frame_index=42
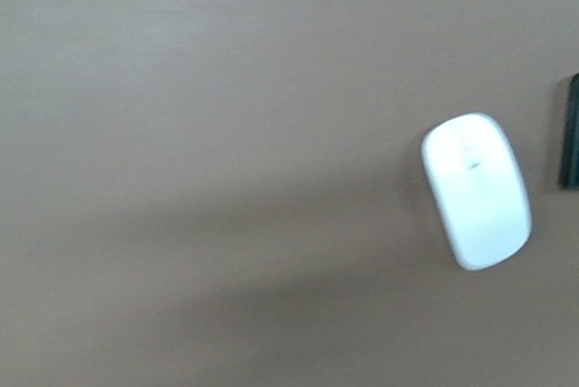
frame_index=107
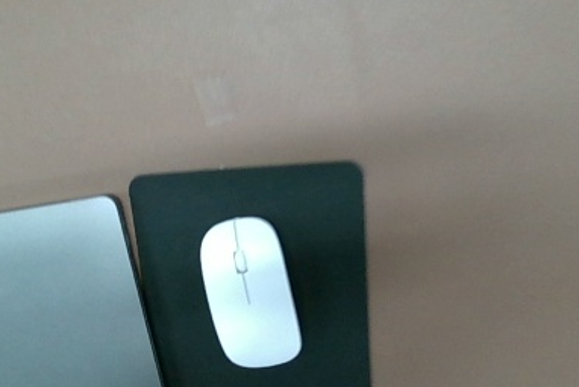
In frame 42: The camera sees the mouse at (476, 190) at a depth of 16.0in.
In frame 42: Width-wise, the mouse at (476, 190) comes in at 2.5in.
